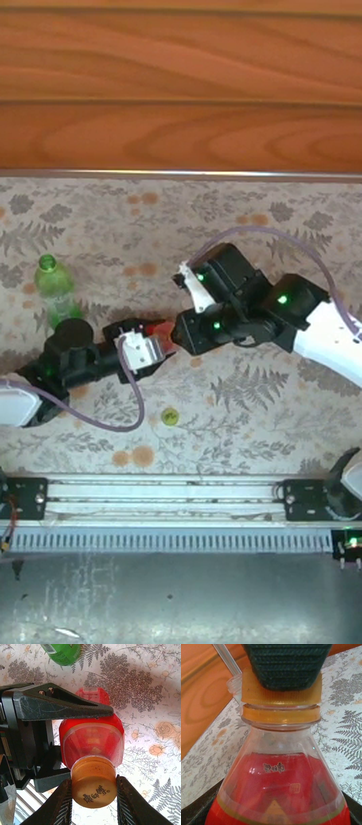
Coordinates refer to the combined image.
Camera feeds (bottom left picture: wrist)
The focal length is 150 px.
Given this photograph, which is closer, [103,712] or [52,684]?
[103,712]

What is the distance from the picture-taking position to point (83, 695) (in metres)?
0.175

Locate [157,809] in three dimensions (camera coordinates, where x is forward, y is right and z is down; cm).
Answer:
(25.3, 11.7, 13.1)

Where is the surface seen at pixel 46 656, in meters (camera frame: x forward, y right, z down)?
(0.346, -0.104, -0.183)

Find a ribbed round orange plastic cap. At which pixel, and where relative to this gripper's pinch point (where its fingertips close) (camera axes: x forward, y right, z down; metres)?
[94, 788], offset (-0.009, 0.001, -0.001)

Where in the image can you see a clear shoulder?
(91, 740)

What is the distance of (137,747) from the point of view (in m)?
0.269

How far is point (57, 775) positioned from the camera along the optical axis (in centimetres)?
14.3

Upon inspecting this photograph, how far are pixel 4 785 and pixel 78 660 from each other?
29.5cm

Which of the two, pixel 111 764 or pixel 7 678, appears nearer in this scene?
pixel 111 764

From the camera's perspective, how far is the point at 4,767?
0.101m

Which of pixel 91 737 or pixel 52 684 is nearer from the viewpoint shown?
pixel 91 737

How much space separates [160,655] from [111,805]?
292mm

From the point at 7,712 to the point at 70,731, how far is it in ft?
0.164

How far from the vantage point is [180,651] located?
25.3 cm

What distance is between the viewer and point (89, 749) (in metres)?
0.110

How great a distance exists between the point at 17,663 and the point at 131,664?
0.286 m

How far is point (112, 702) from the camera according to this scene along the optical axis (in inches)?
11.35

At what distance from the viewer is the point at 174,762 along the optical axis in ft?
0.813
